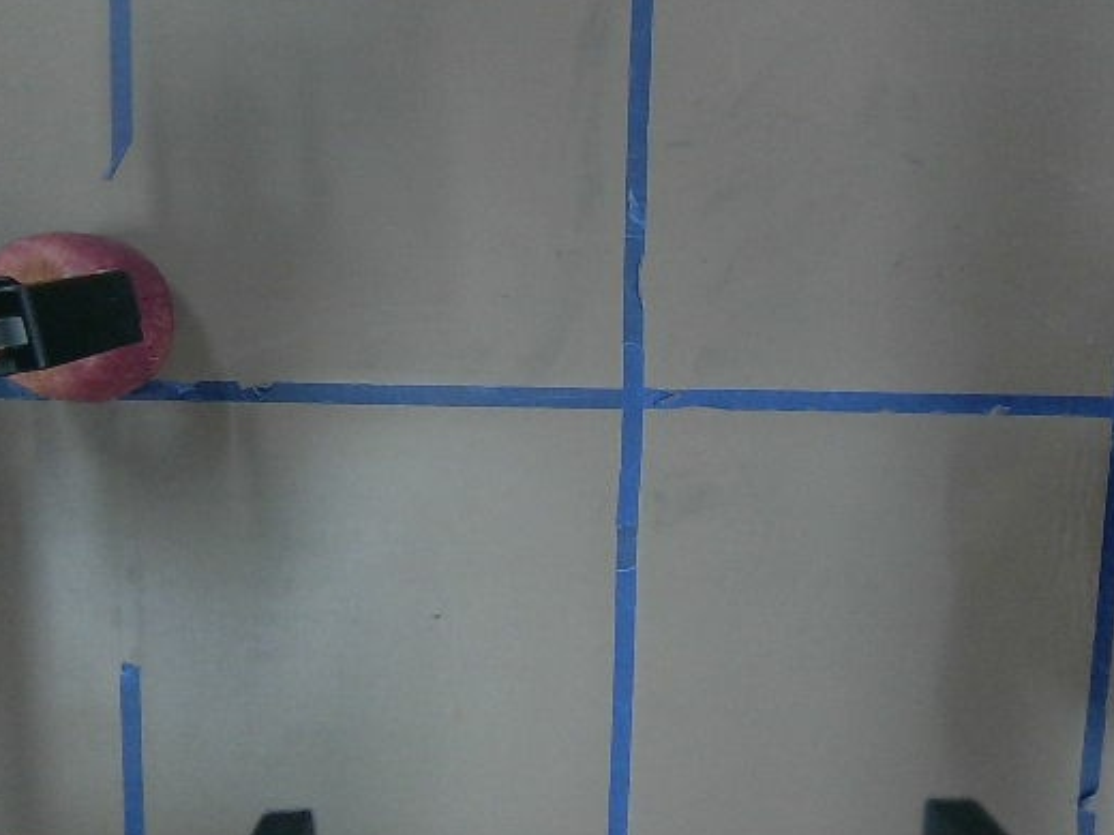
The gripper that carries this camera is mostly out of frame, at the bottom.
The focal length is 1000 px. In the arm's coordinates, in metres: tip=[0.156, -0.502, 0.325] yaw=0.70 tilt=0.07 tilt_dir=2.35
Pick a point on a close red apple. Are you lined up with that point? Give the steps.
Close red apple: pixel (48, 255)
Spot straight below the gripper: (570, 557)
Offset right in the picture ≈ -0.221 m
Offset up in the picture ≈ 0.141 m
Picture right, in the arm's axes = (cos(yaw), sin(yaw)) = (cos(0.70), sin(0.70)) = (0.765, 0.644)
Picture up, in the arm's axes = (-sin(yaw), cos(yaw)) = (-0.644, 0.765)
Move = offset right * picture right + offset up * picture up = -0.221 * (0.765, 0.644) + 0.141 * (-0.644, 0.765) = (-0.260, -0.034) m
New position = tip + move = (0.156, -0.502) + (-0.260, -0.034) = (-0.104, -0.536) m
Length of the move = sqrt((-0.260)^2 + (-0.034)^2) = 0.262 m
Lined up (within 0.02 m)? 0.262 >= 0.02, so no
